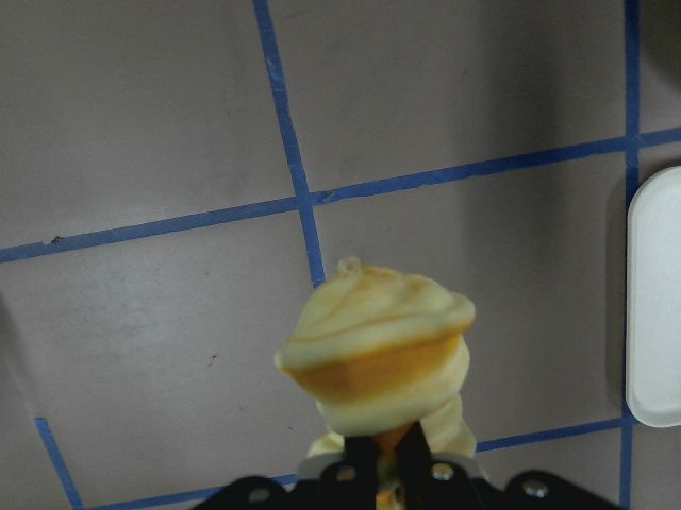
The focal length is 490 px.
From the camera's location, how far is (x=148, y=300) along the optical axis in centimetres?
37.2

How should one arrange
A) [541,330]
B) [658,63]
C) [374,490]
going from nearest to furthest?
1. [374,490]
2. [658,63]
3. [541,330]

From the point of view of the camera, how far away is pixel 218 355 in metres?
0.390

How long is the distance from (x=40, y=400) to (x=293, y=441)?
0.674ft

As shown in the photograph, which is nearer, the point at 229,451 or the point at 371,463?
the point at 371,463

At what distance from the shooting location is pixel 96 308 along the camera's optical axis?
0.372 m

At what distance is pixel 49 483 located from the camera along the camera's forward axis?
421 mm

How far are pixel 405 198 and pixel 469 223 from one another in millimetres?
52

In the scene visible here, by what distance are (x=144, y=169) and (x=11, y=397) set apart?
221mm

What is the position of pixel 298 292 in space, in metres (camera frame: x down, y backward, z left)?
(0.029, -0.376, 0.034)

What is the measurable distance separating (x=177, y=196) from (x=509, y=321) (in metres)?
0.269

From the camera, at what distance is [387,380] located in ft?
0.410

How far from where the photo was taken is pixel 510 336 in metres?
0.396

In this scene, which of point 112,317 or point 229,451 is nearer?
point 112,317

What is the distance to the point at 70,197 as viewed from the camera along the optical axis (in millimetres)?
346

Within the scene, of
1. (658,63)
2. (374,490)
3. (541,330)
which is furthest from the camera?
(541,330)

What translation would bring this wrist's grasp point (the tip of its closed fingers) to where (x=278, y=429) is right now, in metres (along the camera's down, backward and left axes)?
(0.089, -0.254, 0.066)

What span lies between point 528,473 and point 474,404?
32.3 cm

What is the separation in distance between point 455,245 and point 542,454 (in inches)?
8.39

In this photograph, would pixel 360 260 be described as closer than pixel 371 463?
No

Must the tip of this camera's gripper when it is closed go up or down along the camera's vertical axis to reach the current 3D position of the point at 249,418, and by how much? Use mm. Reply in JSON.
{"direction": "down", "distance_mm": 77}

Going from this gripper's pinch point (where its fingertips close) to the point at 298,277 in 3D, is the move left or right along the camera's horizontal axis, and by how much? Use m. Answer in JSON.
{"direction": "left", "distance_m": 0.045}

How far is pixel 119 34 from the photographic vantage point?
316 millimetres

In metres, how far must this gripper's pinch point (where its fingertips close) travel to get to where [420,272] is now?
0.225

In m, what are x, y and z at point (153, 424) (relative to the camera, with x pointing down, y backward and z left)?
(0.140, -0.407, 0.155)

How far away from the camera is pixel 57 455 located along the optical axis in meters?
0.412

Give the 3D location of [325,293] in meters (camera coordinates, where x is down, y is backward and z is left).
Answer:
(0.011, -0.139, 0.005)
